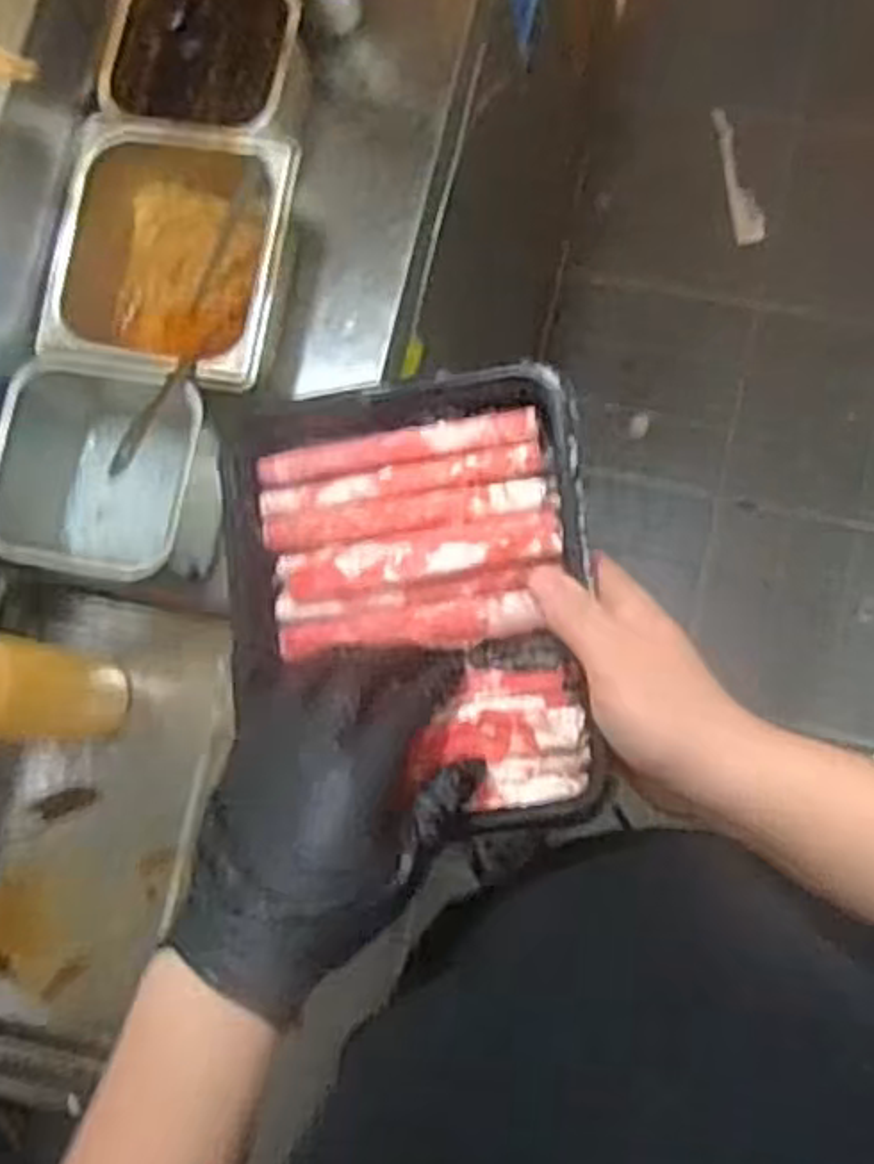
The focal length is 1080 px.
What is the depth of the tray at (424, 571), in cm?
50.7
